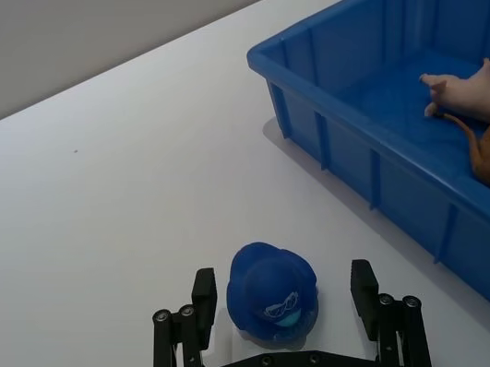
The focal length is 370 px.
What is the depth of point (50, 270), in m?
0.220
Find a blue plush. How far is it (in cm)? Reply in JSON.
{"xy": [271, 295], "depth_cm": 15.4}
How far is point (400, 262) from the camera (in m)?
0.187
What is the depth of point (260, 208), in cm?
22.8
